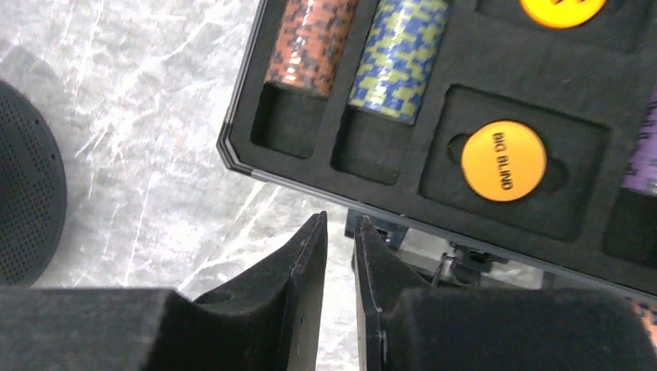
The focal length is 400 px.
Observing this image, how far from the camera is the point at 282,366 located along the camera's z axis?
66mm

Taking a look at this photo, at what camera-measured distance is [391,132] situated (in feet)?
0.802

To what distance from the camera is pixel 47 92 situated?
324 millimetres

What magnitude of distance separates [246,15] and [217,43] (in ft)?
0.096

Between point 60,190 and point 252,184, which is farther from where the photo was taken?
point 60,190

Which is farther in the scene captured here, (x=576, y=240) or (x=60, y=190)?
(x=60, y=190)

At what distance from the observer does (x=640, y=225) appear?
8.59 inches

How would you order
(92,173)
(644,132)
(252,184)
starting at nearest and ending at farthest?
(644,132) → (252,184) → (92,173)

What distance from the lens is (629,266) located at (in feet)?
0.677

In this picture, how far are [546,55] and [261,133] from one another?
0.561 feet

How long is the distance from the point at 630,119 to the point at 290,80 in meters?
0.184

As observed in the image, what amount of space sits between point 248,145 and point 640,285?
9.16 inches

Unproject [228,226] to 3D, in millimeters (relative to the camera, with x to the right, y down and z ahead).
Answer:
(-73, 30, 304)

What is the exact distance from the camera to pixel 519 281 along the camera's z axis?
0.880 ft

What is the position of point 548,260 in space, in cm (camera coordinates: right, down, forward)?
(12.1, 4.1, 21.4)

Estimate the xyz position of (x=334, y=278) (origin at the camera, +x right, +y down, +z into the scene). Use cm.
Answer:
(0.4, 6.7, 29.2)

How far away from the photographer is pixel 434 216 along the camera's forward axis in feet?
0.736

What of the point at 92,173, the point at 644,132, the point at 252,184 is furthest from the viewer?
the point at 92,173

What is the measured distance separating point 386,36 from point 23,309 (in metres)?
0.204

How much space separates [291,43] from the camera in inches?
8.61

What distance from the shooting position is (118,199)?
319 millimetres

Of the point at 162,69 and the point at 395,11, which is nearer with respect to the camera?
the point at 395,11

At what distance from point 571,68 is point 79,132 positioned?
1.131ft
